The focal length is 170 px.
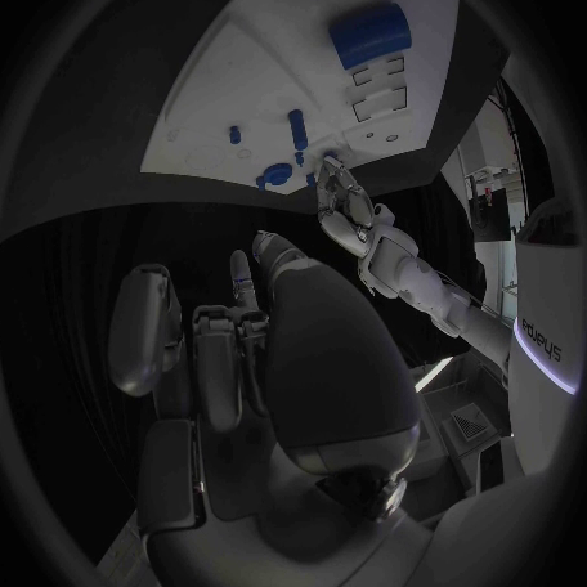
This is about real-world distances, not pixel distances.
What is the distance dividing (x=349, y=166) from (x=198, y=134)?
1.065 ft

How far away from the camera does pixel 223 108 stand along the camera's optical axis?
0.125m

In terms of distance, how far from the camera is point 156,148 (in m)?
0.147

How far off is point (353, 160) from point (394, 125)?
130 mm

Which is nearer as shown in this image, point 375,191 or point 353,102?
point 353,102

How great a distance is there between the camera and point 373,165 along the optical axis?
0.364 meters

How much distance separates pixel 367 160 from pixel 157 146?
39.7cm

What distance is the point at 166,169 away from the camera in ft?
0.634

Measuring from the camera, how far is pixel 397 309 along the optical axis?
3.353 feet

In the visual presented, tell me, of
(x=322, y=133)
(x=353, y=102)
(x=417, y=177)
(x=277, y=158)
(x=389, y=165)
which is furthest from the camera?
(x=417, y=177)

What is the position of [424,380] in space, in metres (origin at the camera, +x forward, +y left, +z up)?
(1.540, -1.475, -0.785)

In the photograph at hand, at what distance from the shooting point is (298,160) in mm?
273

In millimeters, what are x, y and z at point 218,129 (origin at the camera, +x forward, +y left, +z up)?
(150, 84, 150)

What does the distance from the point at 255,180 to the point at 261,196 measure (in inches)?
4.36

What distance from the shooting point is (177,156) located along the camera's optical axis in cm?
17.9

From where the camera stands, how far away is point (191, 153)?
18.7 centimetres

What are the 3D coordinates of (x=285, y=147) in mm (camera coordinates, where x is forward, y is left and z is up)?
(243, 12, 191)

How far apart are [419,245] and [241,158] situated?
1.294 m

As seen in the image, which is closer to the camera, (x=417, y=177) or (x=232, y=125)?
(x=232, y=125)

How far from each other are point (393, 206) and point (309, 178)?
0.945 m

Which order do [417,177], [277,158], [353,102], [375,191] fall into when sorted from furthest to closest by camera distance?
1. [375,191]
2. [417,177]
3. [277,158]
4. [353,102]

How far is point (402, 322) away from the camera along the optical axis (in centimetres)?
104.7

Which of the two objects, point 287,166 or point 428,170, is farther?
point 428,170
